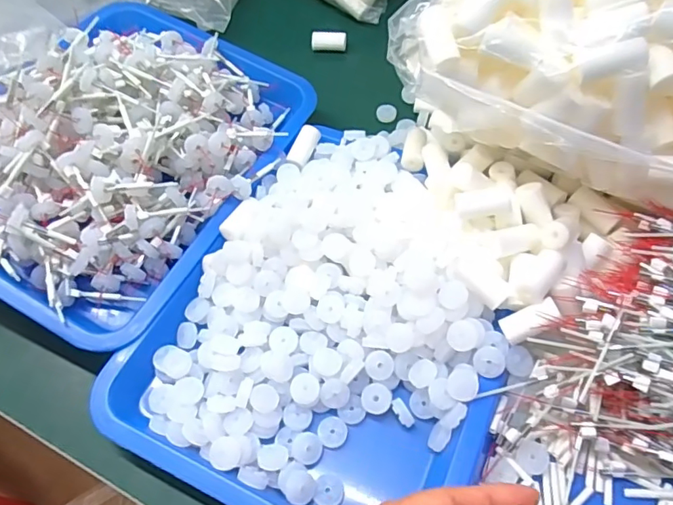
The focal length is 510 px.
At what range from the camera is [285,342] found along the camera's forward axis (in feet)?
1.257

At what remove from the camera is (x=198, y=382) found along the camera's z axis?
376 millimetres

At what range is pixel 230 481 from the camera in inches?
13.01

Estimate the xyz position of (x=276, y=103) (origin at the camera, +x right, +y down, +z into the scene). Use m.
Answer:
(-0.063, -0.155, 0.536)

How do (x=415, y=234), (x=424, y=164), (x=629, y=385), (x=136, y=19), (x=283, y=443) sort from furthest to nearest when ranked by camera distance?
(x=136, y=19), (x=424, y=164), (x=415, y=234), (x=283, y=443), (x=629, y=385)

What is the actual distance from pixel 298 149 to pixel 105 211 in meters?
0.177

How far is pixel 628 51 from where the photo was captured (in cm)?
32.1

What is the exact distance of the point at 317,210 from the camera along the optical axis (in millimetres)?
422

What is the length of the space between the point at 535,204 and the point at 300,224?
0.184m

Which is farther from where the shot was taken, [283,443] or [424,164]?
[424,164]

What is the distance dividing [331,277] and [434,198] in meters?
0.110

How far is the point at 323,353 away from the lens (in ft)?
1.234

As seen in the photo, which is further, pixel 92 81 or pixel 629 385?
pixel 92 81

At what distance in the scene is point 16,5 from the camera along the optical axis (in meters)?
0.499

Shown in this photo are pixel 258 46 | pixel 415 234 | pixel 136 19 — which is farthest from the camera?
pixel 258 46

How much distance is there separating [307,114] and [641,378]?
0.360 metres

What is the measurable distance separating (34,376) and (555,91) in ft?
1.485

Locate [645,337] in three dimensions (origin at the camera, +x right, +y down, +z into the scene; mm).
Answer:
(192, 53, 319)

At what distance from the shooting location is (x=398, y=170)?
0.458 metres

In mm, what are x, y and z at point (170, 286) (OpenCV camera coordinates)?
(-131, 27, 407)

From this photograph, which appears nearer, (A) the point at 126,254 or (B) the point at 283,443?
(B) the point at 283,443

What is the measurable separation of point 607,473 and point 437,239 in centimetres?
19.3

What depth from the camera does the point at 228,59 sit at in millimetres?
532
